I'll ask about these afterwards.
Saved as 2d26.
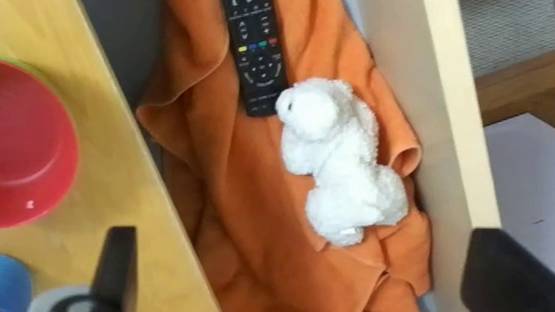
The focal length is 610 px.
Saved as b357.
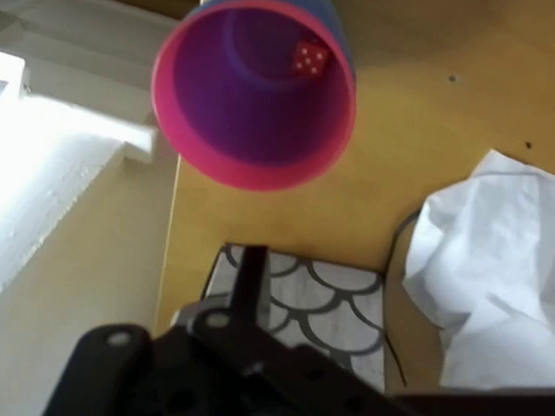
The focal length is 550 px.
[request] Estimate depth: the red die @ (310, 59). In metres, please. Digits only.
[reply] 0.282
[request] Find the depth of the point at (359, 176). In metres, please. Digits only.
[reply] 0.327
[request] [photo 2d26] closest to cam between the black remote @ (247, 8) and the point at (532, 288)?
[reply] point at (532, 288)
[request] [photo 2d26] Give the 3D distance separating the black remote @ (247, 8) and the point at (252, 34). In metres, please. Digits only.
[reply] 0.026
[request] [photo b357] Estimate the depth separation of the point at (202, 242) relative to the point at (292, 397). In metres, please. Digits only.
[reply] 0.282
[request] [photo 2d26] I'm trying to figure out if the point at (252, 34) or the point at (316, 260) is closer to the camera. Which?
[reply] point at (252, 34)
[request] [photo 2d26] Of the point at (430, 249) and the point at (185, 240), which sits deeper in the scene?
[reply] point at (430, 249)
